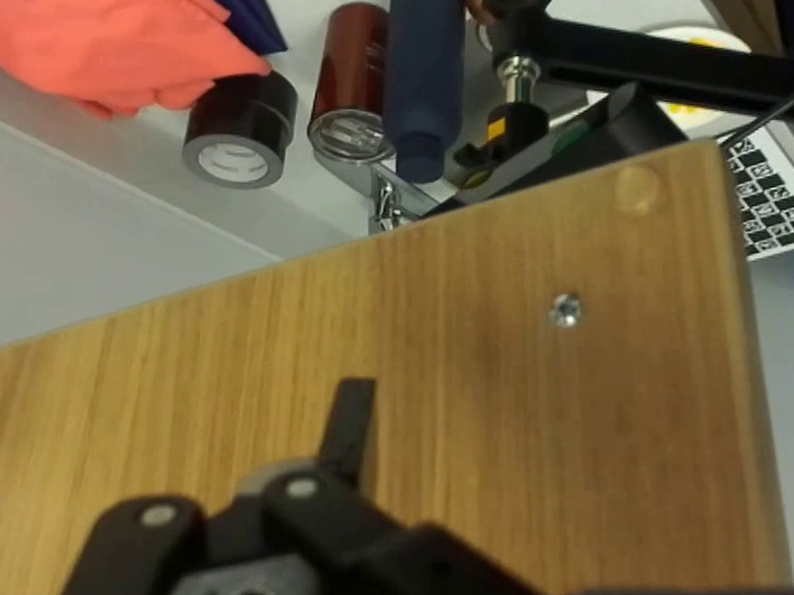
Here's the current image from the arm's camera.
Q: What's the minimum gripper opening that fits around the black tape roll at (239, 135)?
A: about 114 millimetres
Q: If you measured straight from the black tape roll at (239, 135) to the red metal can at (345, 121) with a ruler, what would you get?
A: about 175 millimetres
